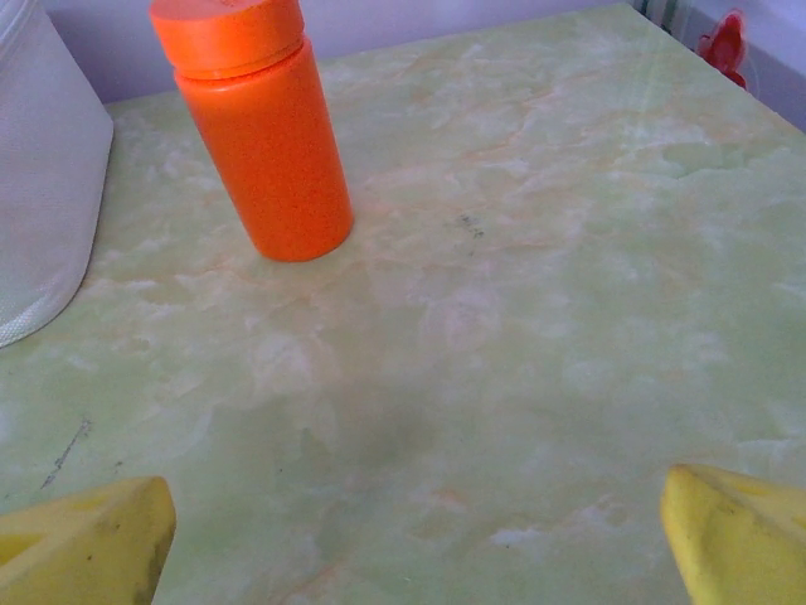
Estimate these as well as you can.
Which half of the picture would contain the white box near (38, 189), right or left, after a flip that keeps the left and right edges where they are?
left

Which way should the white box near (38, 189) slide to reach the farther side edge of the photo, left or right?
right

